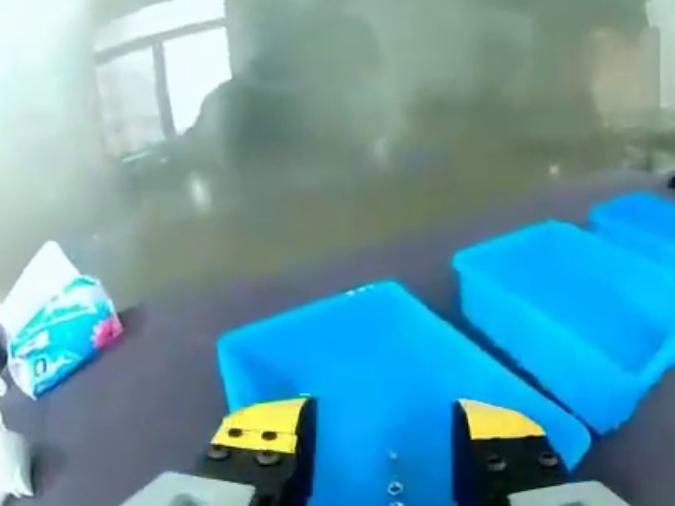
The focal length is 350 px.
the depth at the surface at <568, 288>, in mm?
About 251 millimetres.
The surface at <573, 118> — depth, in mm?
About 464 millimetres.
What is the depth value of the surface at <588, 379>, in mm?
About 131 millimetres.
between the surface at <429, 432> and the surface at <422, 477> which is further from camera
The surface at <429, 432>.
Depth-wise, which is further back, the surface at <320, 452> or the surface at <566, 255>?
The surface at <566, 255>.
The surface at <573, 118> from the surface at <422, 477>, distance, in mm?
About 587 millimetres.
